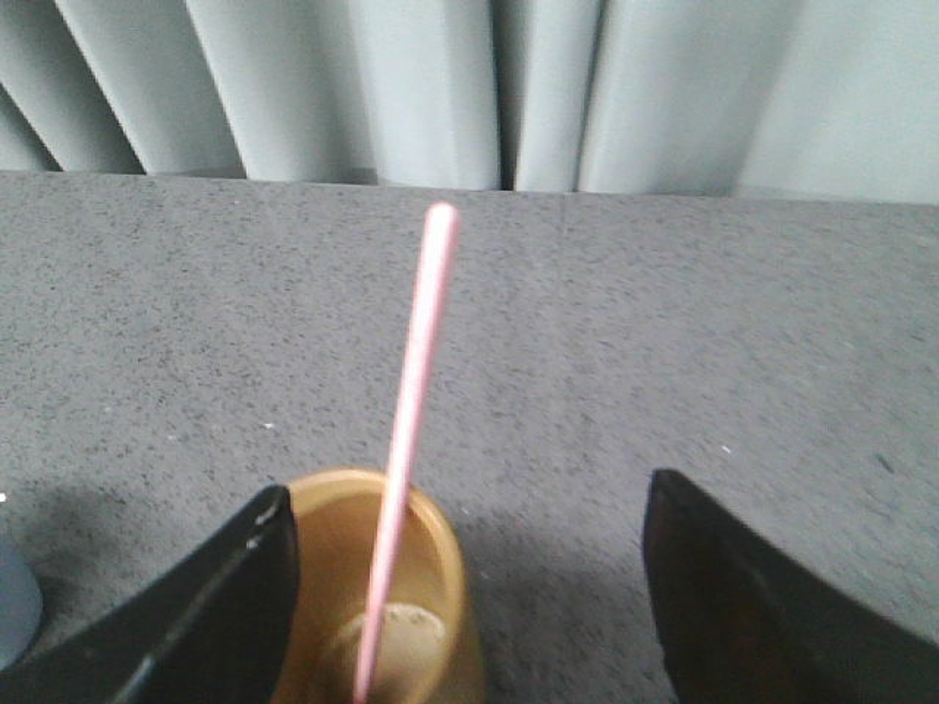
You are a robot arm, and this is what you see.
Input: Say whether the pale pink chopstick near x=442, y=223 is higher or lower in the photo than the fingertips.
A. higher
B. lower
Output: A. higher
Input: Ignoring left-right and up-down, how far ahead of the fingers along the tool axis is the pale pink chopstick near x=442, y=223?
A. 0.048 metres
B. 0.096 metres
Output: B. 0.096 metres
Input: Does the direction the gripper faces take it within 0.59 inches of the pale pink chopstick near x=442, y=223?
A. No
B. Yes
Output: A. No
